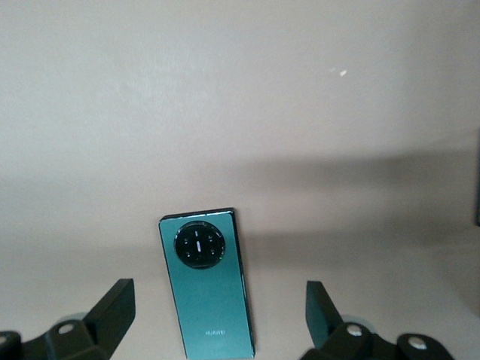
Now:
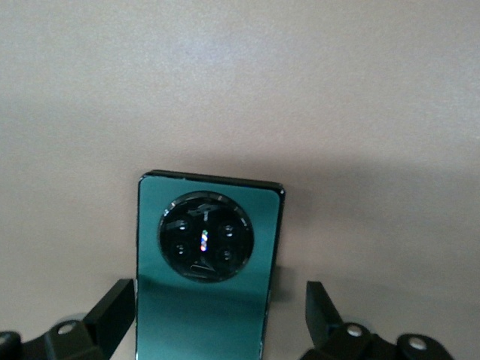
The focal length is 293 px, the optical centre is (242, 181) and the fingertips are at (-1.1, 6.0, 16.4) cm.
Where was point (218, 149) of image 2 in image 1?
[194, 195]
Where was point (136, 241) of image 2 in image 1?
[164, 255]
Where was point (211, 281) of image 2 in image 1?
[207, 267]
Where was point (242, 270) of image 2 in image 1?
[222, 258]
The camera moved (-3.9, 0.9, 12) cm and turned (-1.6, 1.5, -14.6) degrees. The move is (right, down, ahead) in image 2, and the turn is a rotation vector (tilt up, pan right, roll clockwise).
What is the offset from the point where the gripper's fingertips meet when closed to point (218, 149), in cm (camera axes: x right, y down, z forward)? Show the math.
Same point in image 1: (194, 195)
Lens distortion: small
Corrected for the turn = (194, 195) rotated by (1.6, -1.5, 14.6) degrees = (185, 173)
Shift in x = 185 − 218 = -33 px
Pixels from centre = 185 − 242 = -57 px
Depth = (focal length × move right − pixels from centre × move ahead) / shift = (293 × (-3.9) − (-57) × 12) / (-33) = (-1142.7 − (-684)) / (-33) = -458.7 / (-33) = 13.9 cm
Right of the camera = (x − centre x) × depth / focal length = (218 − 242) × 13.9 / 293 = -1.1 cm
Down from the camera = (y − centre y) × depth / focal length = (149 − 181) × 13.9 / 293 = -1.5 cm
From the fingertips = (right, down, depth) − fingertips = (-1.1, -1.5, 13.9) − (-1.1, 6.0, 16.4) = (0.0, -7.5, -2.5) cm
Would the fingertips close on that exact spot? no
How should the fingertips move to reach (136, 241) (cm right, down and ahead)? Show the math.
Same point in image 1: (164, 255)
Lens distortion: small
Corrected for the turn = (164, 255) rotated by (1.6, -1.5, 14.6) degrees = (141, 224)
Shift in y = 224 − 241 = -17 px
Pixels from centre = 224 − 181 = 43 px
Depth = (focal length × move down − pixels from centre × move ahead) / shift = (293 × 0.9 − 43 × 12) / (-17) = (263.7 − 516) / (-17) = -252.3 / (-17) = 14.8 cm
Right of the camera = (x − centre x) × depth / focal length = (136 − 242) × 14.8 / 293 = -5.4 cm
Down from the camera = (y − centre y) × depth / focal length = (241 − 181) × 14.8 / 293 = 3.0 cm
From the fingertips = (right, down, depth) − fingertips = (-5.4, 3.0, 14.8) − (-1.1, 6.0, 16.4) = (-4.3, -3.0, -1.6) cm
Would the fingertips close on that exact spot? no
